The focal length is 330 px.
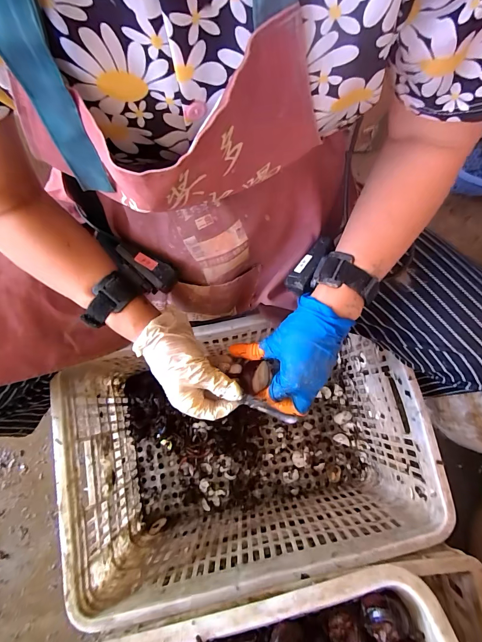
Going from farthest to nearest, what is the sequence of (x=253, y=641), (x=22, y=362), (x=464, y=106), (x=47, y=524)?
1. (x=47, y=524)
2. (x=22, y=362)
3. (x=253, y=641)
4. (x=464, y=106)

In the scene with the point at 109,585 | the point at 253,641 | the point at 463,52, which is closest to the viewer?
the point at 463,52

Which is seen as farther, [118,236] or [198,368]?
[118,236]

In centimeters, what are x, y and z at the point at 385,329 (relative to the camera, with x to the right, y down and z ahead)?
(18.0, 1.1, 40.7)

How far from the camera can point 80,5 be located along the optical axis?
0.169 metres

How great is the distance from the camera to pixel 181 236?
353mm

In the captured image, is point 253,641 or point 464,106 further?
point 253,641

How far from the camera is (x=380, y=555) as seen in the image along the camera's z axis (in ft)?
1.408

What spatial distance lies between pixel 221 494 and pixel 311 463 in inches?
8.09

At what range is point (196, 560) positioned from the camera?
0.506 meters

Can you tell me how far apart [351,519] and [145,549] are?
14.34 inches

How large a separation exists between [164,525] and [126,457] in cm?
16.4

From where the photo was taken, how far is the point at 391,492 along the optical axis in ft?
1.969

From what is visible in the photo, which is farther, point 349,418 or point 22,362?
point 349,418

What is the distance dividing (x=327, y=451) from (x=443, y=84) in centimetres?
67.9

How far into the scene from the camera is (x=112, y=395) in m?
0.672

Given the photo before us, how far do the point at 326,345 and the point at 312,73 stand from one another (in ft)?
0.736

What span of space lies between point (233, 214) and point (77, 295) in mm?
177

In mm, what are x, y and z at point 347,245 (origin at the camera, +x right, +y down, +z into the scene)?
(106, -74, 325)

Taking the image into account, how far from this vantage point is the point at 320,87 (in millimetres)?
211

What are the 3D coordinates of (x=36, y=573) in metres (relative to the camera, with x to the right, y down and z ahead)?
(-0.412, 0.510, 0.679)

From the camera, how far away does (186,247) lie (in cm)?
36.2

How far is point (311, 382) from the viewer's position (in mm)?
335
